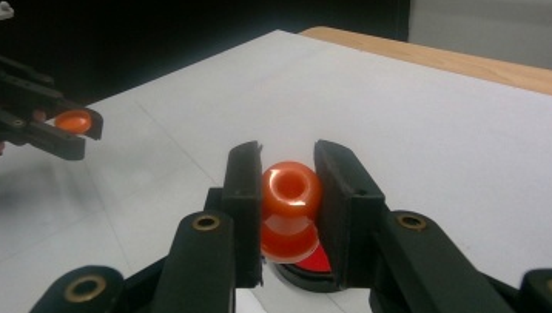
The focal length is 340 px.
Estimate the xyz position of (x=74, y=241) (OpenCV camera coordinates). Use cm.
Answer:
(-16.3, 6.9, 26.3)

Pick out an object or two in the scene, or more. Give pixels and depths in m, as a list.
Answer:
- orange-red stamp handle (289, 212): 0.091 m

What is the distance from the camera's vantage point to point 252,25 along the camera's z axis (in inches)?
27.75

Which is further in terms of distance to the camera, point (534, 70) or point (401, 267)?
point (534, 70)

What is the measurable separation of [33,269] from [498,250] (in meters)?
0.322

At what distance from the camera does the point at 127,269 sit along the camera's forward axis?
234mm

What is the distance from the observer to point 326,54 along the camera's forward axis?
483 millimetres

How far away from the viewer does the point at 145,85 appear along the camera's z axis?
19.28 inches

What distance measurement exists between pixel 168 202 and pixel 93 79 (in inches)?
13.04

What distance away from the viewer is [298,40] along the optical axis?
54.2 centimetres

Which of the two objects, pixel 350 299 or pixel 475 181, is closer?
pixel 350 299

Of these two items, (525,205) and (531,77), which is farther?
(531,77)

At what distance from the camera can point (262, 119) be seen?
36.9 centimetres

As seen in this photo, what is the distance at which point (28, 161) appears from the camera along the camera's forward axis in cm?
36.7

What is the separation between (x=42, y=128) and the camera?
0.782ft

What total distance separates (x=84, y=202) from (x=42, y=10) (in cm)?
31.2

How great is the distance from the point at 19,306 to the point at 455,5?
1716 mm

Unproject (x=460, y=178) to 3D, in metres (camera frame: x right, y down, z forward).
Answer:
(0.138, 0.016, 0.259)
